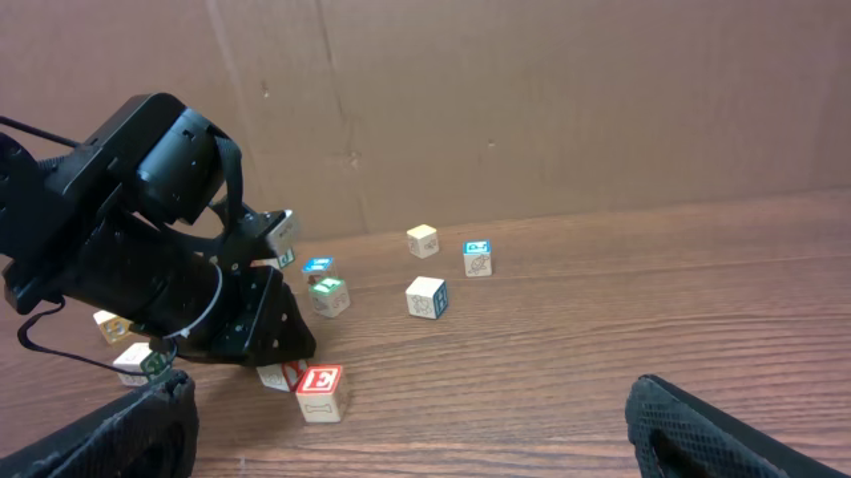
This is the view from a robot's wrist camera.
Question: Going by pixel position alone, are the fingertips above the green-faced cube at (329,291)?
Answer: No.

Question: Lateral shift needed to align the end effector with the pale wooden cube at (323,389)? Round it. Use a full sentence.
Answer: Taken left-right from the claw, the pale wooden cube at (323,389) is located 8 cm to the left.

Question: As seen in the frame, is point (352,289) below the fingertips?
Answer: No.

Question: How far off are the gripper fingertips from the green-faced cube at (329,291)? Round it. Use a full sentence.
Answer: The distance from the fingertips to the green-faced cube at (329,291) is 37 cm.

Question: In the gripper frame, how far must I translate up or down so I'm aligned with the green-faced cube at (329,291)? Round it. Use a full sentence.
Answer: For the arm to point straight at the green-faced cube at (329,291), its up/down shift in the gripper's own frame is 17 cm down.

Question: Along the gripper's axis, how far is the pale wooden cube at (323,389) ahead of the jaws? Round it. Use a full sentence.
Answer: The forward offset of the pale wooden cube at (323,389) from the gripper's fingertips along the gripper's axis is 18 cm.

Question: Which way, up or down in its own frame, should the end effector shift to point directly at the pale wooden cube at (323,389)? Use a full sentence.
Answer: To aim directly at the pale wooden cube at (323,389), the end effector must shift, in its own frame, down.

